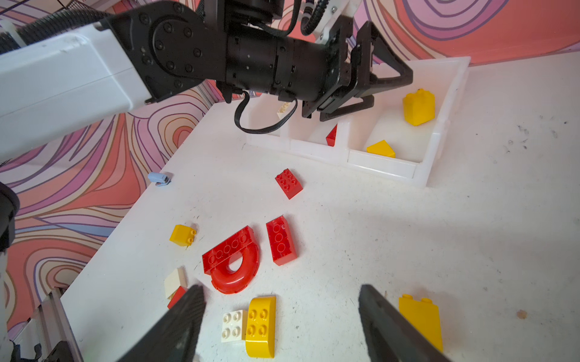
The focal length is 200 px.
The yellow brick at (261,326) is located 0.203 m from the end effector's fingertips.
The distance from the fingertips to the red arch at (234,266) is 0.280 m.
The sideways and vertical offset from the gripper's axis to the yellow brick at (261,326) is 0.025 m left and 0.180 m down.
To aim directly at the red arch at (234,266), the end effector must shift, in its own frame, down.
